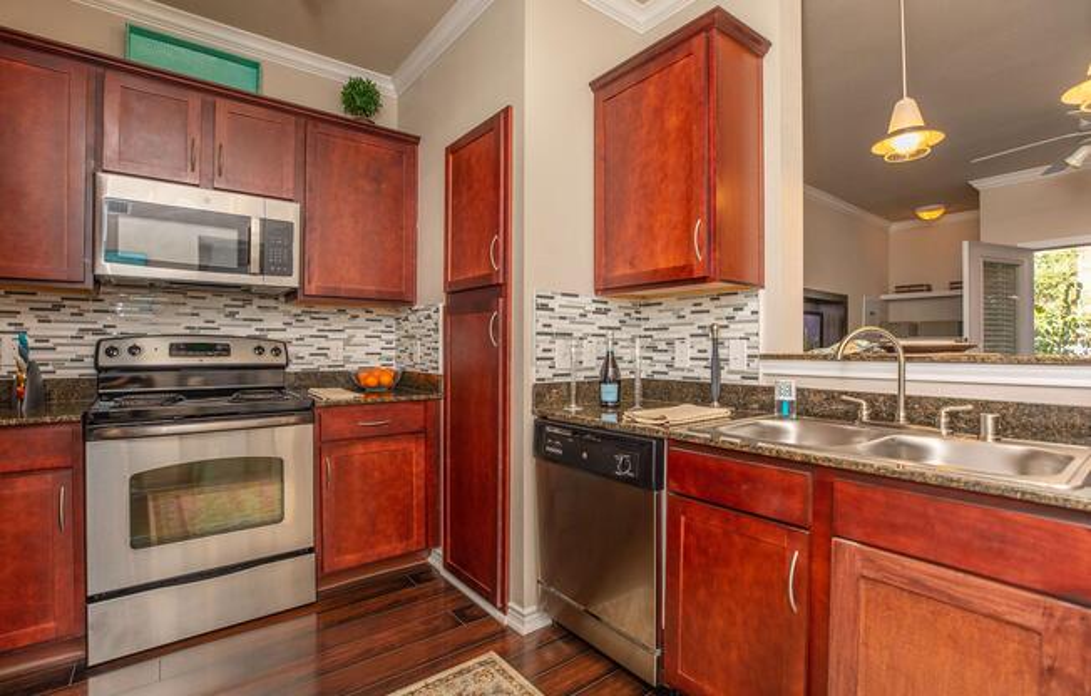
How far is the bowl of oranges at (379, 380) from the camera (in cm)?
278.5
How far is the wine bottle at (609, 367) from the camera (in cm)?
221.1
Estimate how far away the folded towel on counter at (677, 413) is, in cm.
178.9
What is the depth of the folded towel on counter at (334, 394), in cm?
254.3
